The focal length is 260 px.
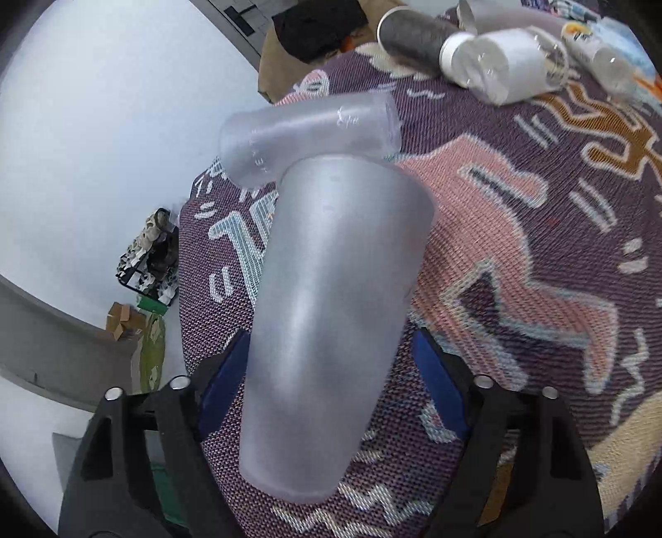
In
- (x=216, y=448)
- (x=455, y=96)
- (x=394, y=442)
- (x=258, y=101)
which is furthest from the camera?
(x=258, y=101)

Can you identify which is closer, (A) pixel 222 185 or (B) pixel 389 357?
(B) pixel 389 357

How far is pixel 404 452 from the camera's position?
0.103m

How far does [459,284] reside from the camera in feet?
0.425

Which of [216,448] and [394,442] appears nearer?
[394,442]

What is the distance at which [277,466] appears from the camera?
0.082 meters

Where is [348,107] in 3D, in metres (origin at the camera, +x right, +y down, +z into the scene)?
(0.013, -0.122, 0.170)

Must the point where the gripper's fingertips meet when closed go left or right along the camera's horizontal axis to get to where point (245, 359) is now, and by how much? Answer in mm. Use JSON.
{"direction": "left", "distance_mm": 38}

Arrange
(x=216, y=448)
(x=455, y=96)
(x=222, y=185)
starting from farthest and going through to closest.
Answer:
1. (x=222, y=185)
2. (x=455, y=96)
3. (x=216, y=448)

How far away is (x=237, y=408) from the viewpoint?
14.7 cm

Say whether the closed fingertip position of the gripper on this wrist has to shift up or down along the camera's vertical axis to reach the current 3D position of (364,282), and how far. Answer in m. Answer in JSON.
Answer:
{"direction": "up", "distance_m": 0.028}

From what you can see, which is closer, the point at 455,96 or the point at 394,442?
the point at 394,442

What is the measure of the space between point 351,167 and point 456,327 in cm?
9.6

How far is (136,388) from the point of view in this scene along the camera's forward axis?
5.531ft

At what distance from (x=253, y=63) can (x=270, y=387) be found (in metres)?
1.593

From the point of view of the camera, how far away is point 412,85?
23.1 cm

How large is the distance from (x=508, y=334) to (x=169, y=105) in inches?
64.88

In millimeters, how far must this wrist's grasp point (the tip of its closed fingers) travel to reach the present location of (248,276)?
111

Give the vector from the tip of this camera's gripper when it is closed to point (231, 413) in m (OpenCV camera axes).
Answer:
(-0.069, 0.069, 0.015)

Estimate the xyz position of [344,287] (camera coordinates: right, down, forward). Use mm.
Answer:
(5, 8, 90)

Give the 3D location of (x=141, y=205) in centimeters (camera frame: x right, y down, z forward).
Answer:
(-126.2, -39.5, 131.7)

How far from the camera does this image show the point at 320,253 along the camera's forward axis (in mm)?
93

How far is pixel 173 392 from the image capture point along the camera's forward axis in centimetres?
6.3

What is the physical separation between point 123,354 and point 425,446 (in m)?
2.802

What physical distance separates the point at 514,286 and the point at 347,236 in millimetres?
98

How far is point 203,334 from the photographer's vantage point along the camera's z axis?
19.2 centimetres

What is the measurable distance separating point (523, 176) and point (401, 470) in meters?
0.198
